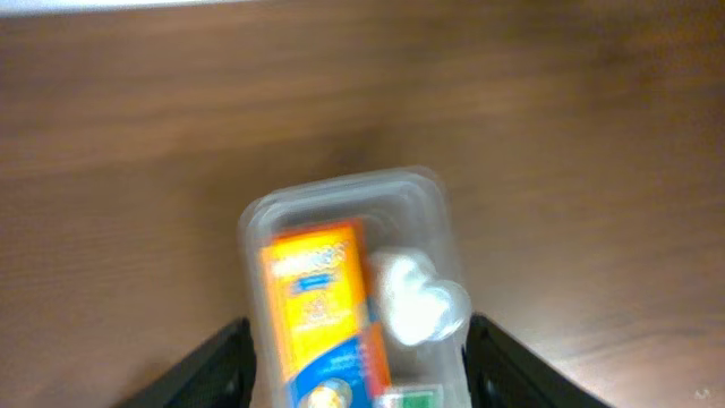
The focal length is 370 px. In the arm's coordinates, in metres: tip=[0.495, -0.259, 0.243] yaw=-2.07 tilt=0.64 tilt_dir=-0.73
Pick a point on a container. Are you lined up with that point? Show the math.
Container: at (403, 204)
Spot straight below the gripper: (320, 291)
Error right in the picture ≈ 0.084 m
Error up in the picture ≈ 0.078 m
Picture right, in the arm's axes = (cos(yaw), sin(yaw)) = (cos(-2.07), sin(-2.07)) = (-0.479, -0.878)
Picture up, in the arm's axes = (-sin(yaw), cos(yaw)) = (0.878, -0.479)
Move = error right × picture right + error up × picture up = 0.084 × (-0.479, -0.878) + 0.078 × (0.878, -0.479) = (0.028, -0.111) m
Target = tip + move = (0.495, -0.259) + (0.028, -0.111) = (0.523, -0.370) m
Length of the move = √(0.028² + (-0.111)²) = 0.114 m
Lined up (within 0.02 m)? 0.114 ≥ 0.02, so no
